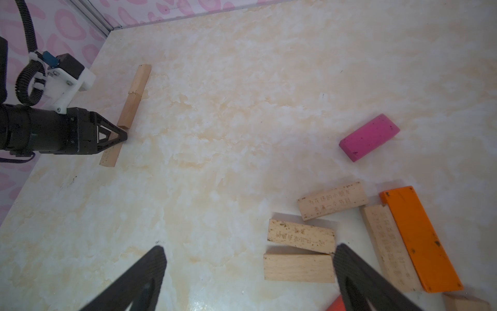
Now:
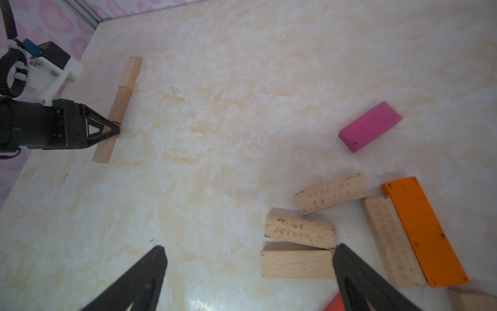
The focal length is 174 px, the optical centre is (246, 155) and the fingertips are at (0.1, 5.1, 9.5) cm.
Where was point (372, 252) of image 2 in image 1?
[370, 257]
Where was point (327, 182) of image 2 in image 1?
[327, 190]
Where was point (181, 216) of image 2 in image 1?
[187, 219]
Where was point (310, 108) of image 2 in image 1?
[312, 118]
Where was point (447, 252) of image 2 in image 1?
[442, 258]
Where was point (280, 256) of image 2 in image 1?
[282, 260]
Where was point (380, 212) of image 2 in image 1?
[379, 219]
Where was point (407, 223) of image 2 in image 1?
[404, 231]
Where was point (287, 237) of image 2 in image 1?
[289, 241]
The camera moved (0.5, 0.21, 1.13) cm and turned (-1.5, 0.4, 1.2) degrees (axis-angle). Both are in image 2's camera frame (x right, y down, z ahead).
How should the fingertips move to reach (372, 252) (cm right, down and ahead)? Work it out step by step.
In image 1: (370, 257)
Lens distortion: small
Corrected for the turn = (370, 257) rotated by (1.5, -0.4, -1.2) degrees = (368, 248)
Parallax in x = 368 - 372 = -4 px, too small to triangulate
Depth by eye ≈ 18.2 cm
Right of the camera ≈ 13.2 cm
Down from the camera ≈ 9.4 cm
Offset = (right, down, depth) - fingertips = (13.2, 9.4, 18.2) - (0.1, 5.1, 9.5) = (13.1, 4.3, 8.7) cm
Between the fingers? no
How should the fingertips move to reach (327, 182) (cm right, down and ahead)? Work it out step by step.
In image 1: (327, 190)
Lens distortion: small
Corrected for the turn = (327, 190) rotated by (1.5, -0.4, -1.2) degrees = (326, 184)
Parallax in y = 184 - 182 = 2 px, too small to triangulate
Depth by eye ≈ 21.5 cm
Right of the camera ≈ 10.0 cm
Down from the camera ≈ 3.1 cm
Offset = (right, down, depth) - fingertips = (10.0, 3.1, 21.5) - (0.1, 5.1, 9.5) = (9.9, -2.0, 12.0) cm
Between the fingers? no
